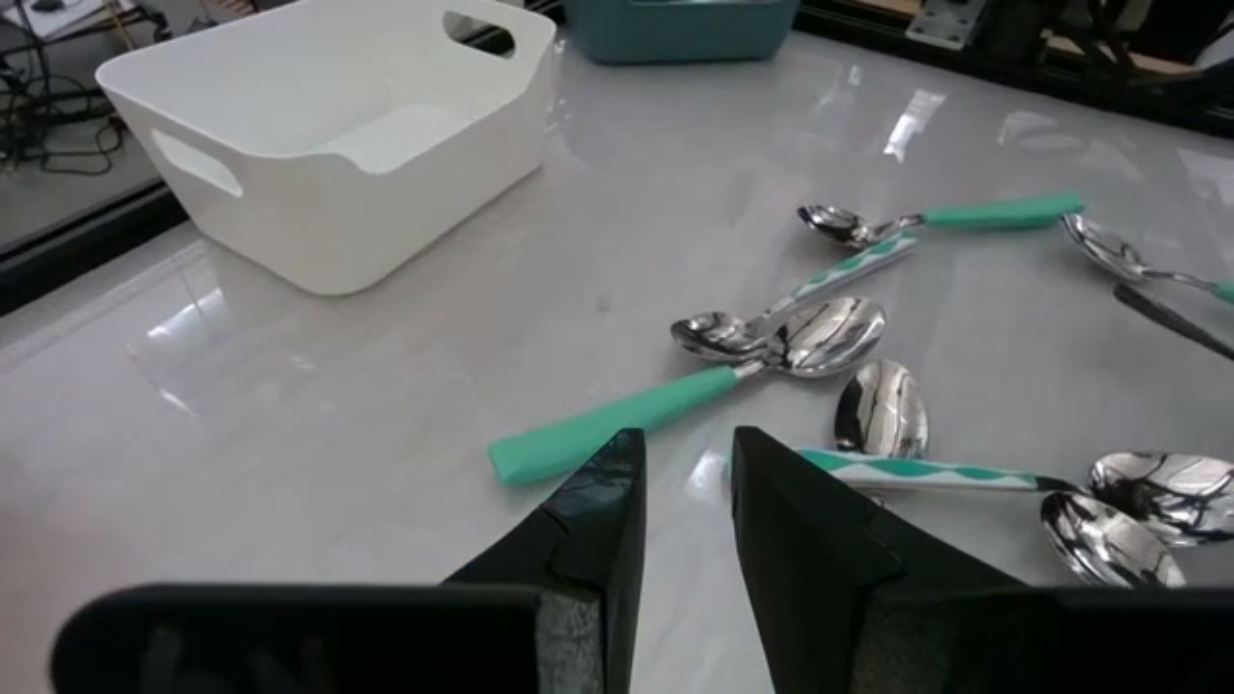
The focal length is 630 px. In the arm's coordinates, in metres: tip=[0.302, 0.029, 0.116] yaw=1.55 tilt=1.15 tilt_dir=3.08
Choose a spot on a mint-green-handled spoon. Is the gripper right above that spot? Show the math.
Mint-green-handled spoon: at (675, 386)
Where the gripper would land: (613, 692)
Error right in the image ≈ 0.023 m
Error up in the image ≈ 0.115 m
Image right, in the arm's axes = (cos(yaw), sin(yaw)) = (cos(1.55), sin(1.55)) = (0.021, 1.000)
Image up, in the arm's axes = (-sin(yaw), cos(yaw)) = (-1.000, 0.021)
Move = error right · image right + error up · image up = 0.023 · (0.021, 1.000) + 0.115 · (-1.000, 0.021) = (-0.115, 0.025) m
Goal = tip + move = (0.302, 0.029) + (-0.115, 0.025) = (0.187, 0.054) m
Distance to move = √((-0.115)² + 0.025²) = 0.118 m
Lined up (within 0.02 m)? 0.118 ≥ 0.02, so no
